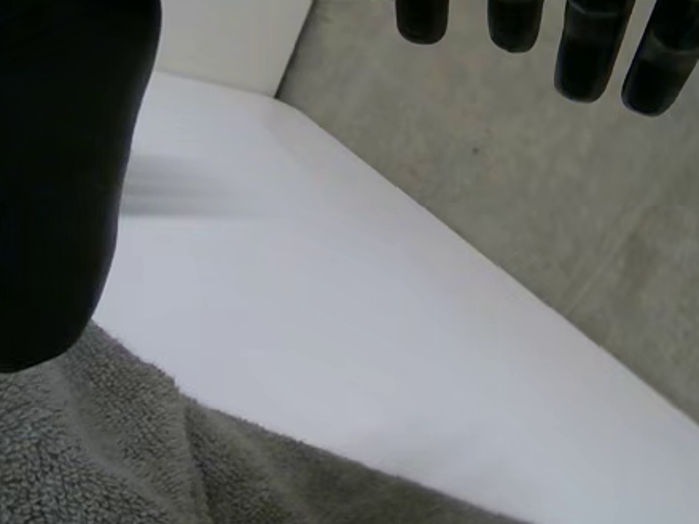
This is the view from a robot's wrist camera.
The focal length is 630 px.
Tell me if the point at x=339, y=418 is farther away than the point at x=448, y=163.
no
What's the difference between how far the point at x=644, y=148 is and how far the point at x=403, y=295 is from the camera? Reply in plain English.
8 centimetres more distance.
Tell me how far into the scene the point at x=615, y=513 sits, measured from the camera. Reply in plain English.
Estimated at 41 centimetres.
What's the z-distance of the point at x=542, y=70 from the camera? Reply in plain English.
72 centimetres.
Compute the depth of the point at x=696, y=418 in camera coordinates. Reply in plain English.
The depth is 61 centimetres.
